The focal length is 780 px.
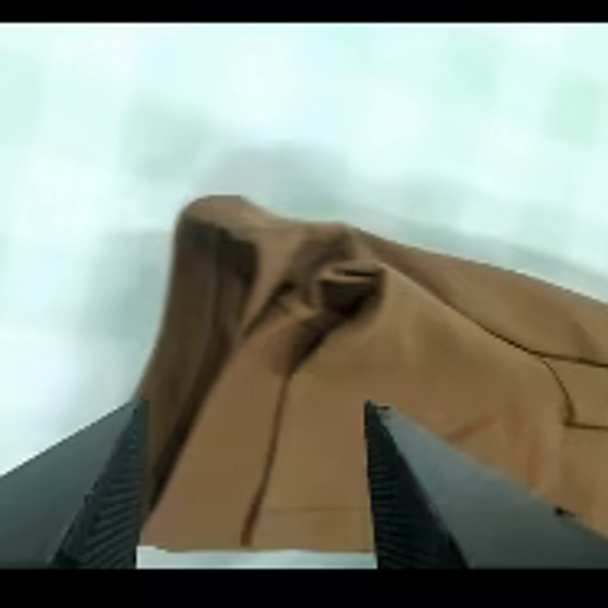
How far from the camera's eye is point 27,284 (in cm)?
34.5

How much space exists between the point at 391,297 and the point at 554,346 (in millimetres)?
120

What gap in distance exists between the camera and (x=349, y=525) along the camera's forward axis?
1.261ft

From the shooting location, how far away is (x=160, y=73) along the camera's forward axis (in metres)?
0.36

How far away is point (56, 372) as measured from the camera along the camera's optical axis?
1.163 ft

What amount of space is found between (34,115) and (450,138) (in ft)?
0.70

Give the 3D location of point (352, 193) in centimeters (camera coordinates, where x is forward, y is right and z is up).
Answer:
(40.5, 2.5, 5.7)

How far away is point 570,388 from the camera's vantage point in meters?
0.43

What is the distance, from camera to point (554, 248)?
463 mm

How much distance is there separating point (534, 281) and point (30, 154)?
264 mm

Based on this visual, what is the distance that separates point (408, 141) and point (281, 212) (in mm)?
80

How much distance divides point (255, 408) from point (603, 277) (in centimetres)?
24.8

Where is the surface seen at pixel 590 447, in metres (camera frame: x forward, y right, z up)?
(0.444, 0.160, -0.080)

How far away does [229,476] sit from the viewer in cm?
35.0

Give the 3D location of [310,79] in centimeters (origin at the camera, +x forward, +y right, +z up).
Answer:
(38.6, 0.3, 11.1)

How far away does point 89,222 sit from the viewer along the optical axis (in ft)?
1.16

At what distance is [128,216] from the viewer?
35.9 centimetres
